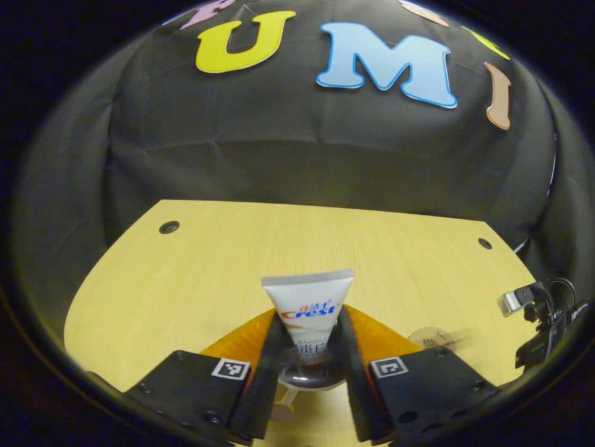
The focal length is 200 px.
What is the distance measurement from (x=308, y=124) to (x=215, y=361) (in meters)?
0.532

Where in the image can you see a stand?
(537, 316)

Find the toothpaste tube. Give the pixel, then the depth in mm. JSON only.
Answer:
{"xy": [308, 307], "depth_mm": 95}

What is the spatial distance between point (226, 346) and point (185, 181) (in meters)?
0.631

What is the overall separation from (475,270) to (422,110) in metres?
0.489

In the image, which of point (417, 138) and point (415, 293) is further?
point (417, 138)

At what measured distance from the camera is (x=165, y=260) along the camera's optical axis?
1.134 feet

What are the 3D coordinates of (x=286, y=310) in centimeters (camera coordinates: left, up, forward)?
(0.6, -5.2, 9.6)

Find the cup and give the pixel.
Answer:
(310,376)

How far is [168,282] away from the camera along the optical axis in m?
0.297

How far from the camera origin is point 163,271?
0.317 m

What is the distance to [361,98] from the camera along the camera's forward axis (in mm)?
393

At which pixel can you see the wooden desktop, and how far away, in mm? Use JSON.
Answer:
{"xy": [174, 279], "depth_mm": 305}

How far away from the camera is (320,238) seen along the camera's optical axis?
43.4 cm

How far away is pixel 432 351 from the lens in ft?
0.190

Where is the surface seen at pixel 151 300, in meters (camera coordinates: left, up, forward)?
(0.259, -0.148, 0.253)

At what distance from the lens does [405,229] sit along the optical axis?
46.8cm

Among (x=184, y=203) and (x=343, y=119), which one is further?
(x=184, y=203)

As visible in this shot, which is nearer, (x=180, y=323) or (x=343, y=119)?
(x=180, y=323)

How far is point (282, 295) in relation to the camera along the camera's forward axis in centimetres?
9.1

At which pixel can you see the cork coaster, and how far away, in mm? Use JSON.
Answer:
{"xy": [433, 338], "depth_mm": 193}

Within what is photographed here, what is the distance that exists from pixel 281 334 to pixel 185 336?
20.6 cm
